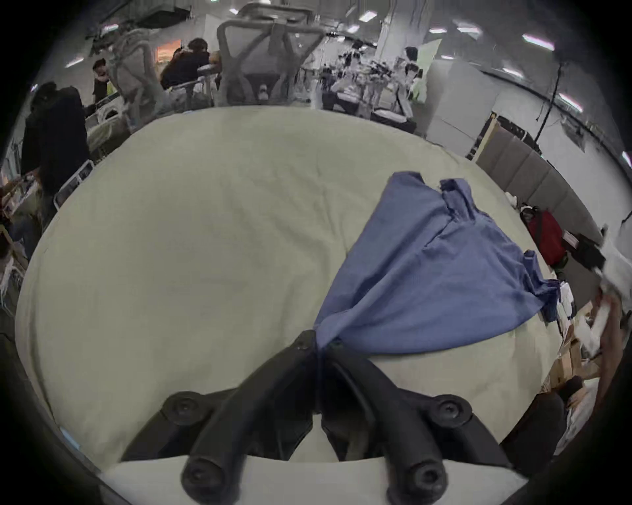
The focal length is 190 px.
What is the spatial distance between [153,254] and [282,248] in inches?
6.66

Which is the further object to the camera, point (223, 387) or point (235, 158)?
point (235, 158)

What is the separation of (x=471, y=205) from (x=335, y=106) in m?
3.441

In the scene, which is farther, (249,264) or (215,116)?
(215,116)

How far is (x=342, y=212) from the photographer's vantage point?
0.269m

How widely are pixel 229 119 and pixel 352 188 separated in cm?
54.6

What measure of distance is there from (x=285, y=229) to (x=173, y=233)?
15.3 centimetres

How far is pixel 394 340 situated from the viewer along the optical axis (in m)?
0.150

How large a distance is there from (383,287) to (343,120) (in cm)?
74.9

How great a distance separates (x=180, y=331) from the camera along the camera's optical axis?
137 mm

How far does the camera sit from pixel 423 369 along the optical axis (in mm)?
151

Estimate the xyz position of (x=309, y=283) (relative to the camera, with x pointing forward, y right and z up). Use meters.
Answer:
(0.192, -0.007, -0.032)

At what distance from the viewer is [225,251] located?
198 mm

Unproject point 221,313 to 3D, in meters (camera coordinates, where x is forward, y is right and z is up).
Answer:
(0.157, -0.090, -0.057)

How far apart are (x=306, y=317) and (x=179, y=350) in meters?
0.128

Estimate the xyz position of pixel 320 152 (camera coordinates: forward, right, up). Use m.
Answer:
(0.388, 0.008, 0.231)

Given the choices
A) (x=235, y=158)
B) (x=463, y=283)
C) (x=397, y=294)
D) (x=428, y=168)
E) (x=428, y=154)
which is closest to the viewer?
(x=397, y=294)

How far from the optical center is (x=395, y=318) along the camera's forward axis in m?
0.162

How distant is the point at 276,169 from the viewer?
31.5cm

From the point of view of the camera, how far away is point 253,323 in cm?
15.8

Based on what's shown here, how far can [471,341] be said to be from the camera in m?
0.167

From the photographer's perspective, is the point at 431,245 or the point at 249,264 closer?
the point at 249,264

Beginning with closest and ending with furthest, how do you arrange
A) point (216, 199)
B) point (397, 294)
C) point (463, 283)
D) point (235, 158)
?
point (397, 294) < point (463, 283) < point (216, 199) < point (235, 158)
